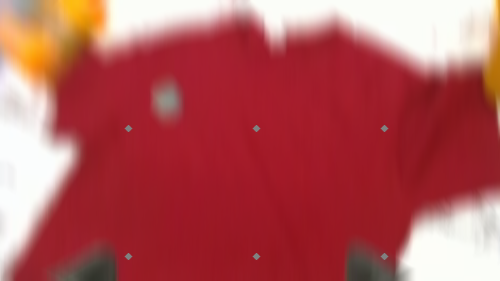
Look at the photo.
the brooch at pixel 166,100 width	4.3 cm
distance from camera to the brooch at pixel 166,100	62.7 cm
